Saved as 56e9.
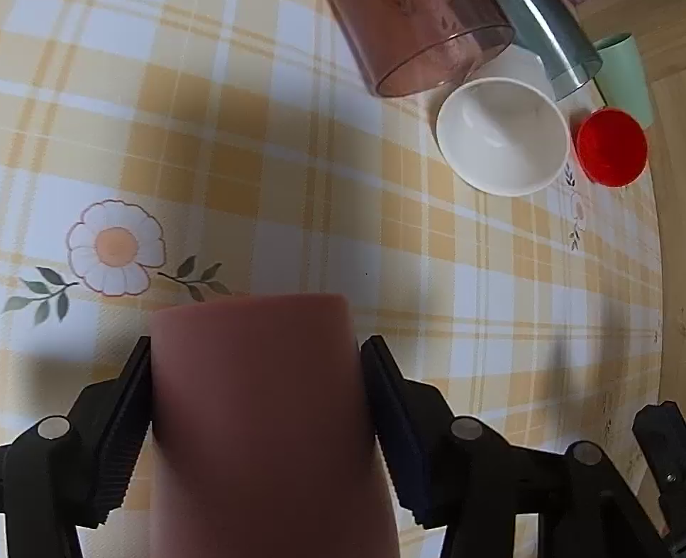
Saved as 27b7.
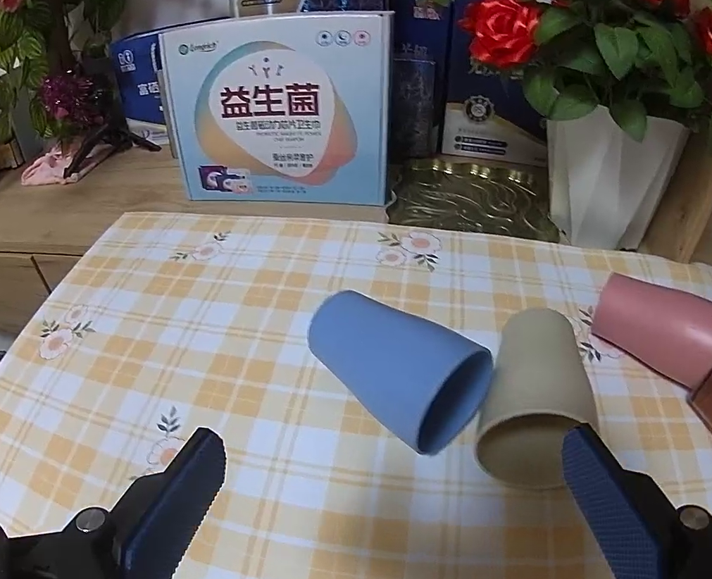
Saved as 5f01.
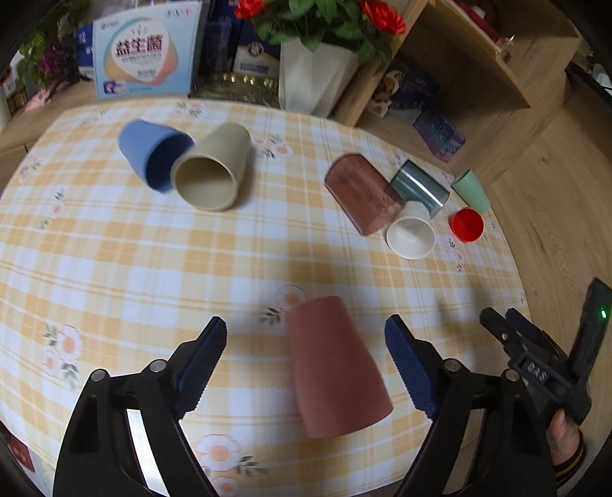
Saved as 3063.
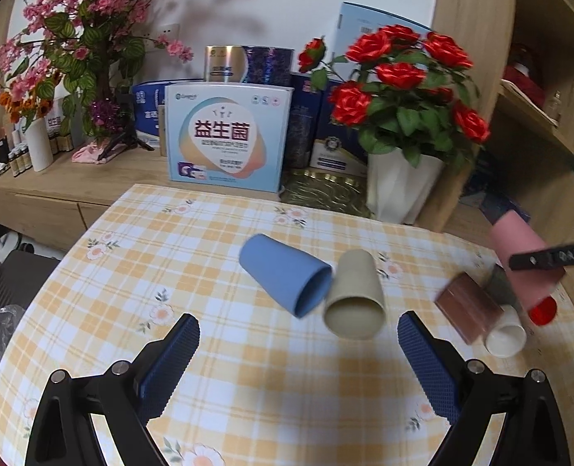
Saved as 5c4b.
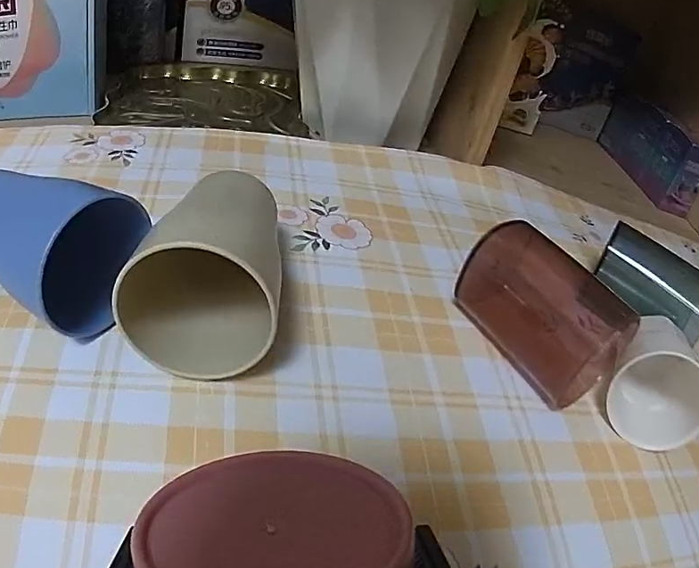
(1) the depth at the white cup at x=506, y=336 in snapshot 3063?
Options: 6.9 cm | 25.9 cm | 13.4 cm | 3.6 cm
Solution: 25.9 cm
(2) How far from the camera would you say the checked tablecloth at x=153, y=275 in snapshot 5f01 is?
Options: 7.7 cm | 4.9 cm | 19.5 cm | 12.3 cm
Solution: 19.5 cm
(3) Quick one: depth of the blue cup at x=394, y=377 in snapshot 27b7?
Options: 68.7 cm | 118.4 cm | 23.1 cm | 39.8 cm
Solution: 23.1 cm
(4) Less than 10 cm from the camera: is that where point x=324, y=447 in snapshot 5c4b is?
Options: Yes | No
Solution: No
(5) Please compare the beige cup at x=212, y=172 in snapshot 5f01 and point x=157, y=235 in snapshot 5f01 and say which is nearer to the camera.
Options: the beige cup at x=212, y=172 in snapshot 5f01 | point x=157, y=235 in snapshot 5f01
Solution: point x=157, y=235 in snapshot 5f01
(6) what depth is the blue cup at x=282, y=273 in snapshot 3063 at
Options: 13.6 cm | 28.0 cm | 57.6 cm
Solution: 28.0 cm
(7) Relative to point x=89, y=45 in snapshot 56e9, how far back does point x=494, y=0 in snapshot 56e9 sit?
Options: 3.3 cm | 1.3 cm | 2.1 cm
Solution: 3.3 cm
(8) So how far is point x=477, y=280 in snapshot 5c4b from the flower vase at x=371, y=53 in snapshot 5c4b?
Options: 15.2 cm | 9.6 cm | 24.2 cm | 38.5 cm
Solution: 24.2 cm
